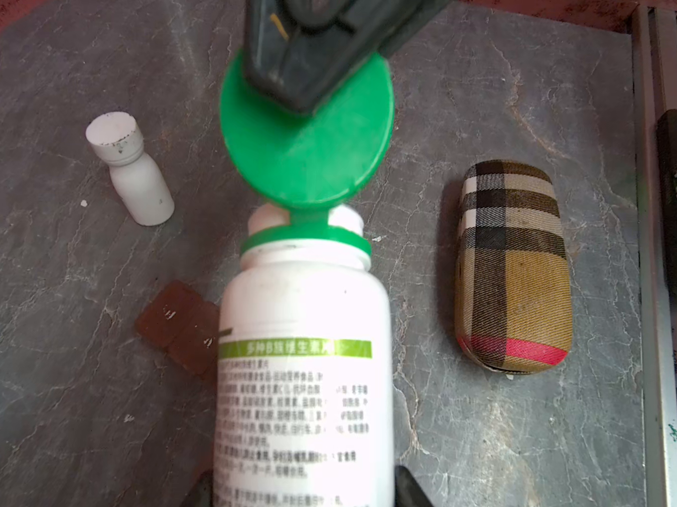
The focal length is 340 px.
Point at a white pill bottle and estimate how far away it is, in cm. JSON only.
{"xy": [302, 403], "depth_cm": 7.3}
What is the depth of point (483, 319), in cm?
20.0
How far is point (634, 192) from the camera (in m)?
0.283
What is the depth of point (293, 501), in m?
0.069
